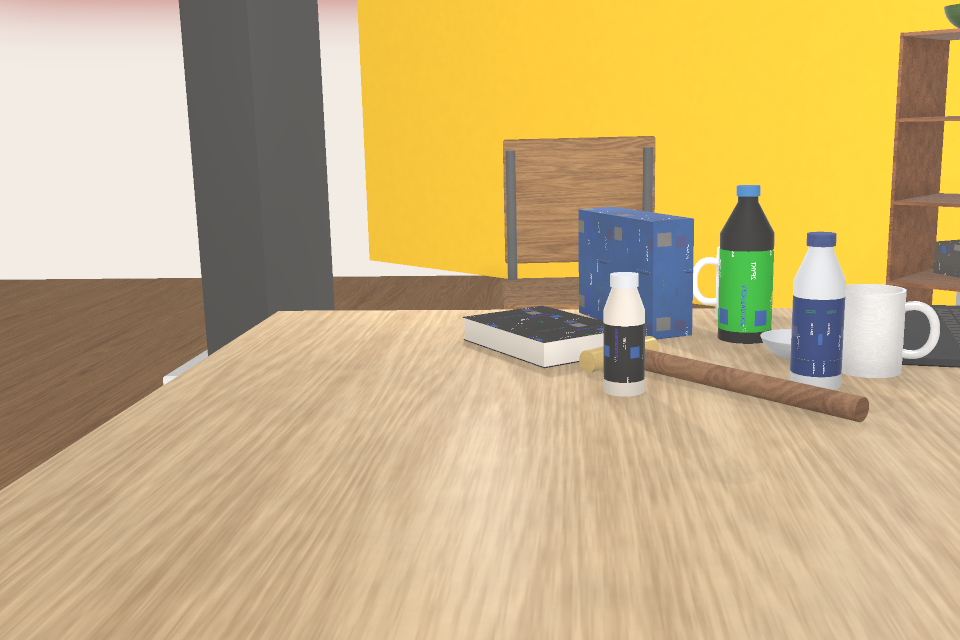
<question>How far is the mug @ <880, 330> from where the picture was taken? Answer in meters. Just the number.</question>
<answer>1.092</answer>
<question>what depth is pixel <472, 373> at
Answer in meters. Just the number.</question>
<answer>1.169</answer>
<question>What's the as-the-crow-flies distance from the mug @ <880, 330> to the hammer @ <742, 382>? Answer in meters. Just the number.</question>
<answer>0.184</answer>
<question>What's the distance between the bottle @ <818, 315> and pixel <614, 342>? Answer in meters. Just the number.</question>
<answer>0.217</answer>
